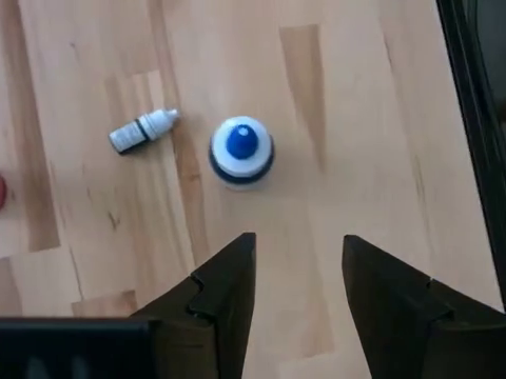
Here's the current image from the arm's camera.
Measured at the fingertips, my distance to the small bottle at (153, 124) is 17 centimetres.
